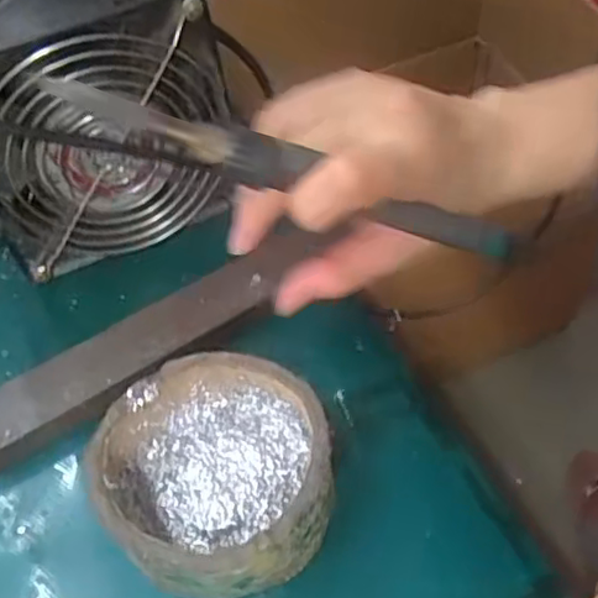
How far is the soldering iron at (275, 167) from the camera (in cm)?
27.0
